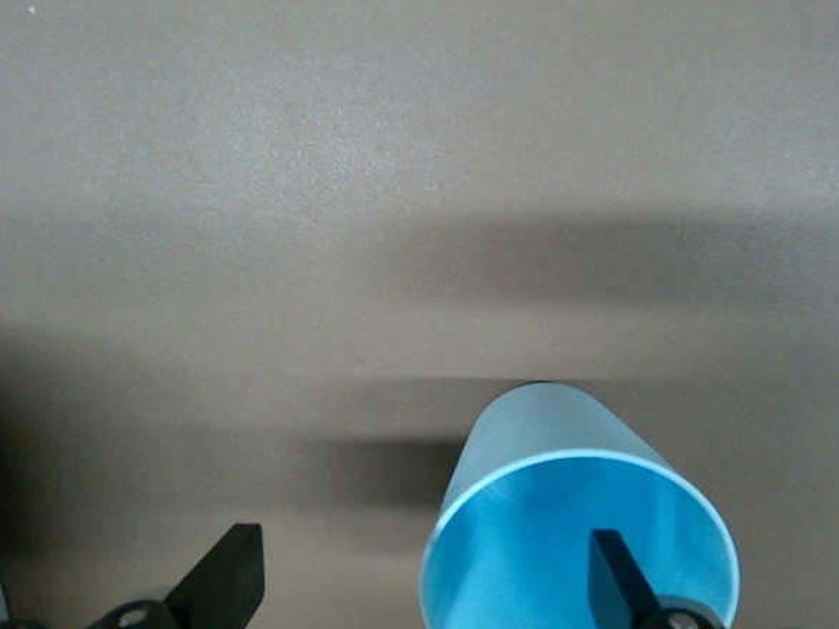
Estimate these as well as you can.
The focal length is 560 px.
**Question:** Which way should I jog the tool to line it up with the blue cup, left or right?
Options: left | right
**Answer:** right

